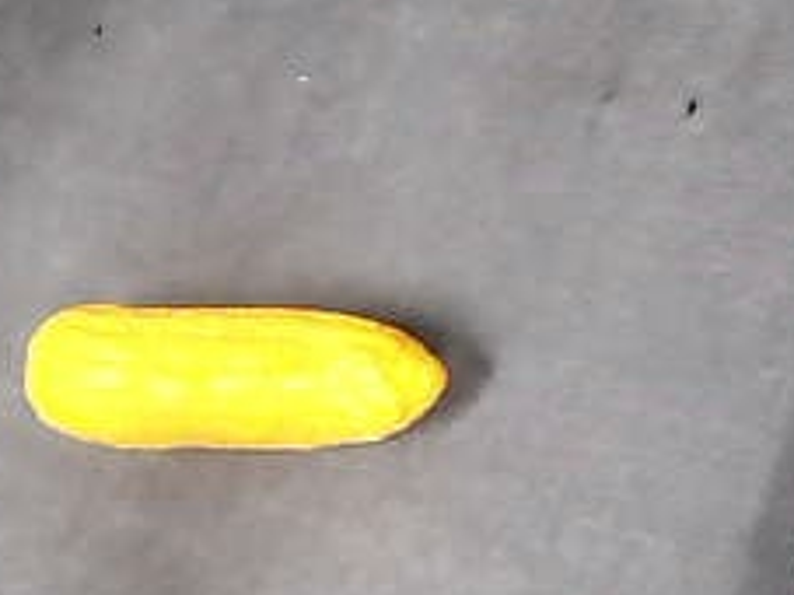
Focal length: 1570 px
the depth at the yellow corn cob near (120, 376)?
Roughly 46.2 centimetres.

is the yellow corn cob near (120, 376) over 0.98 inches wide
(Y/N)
Y.

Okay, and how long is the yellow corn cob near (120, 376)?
Roughly 12.9 centimetres.

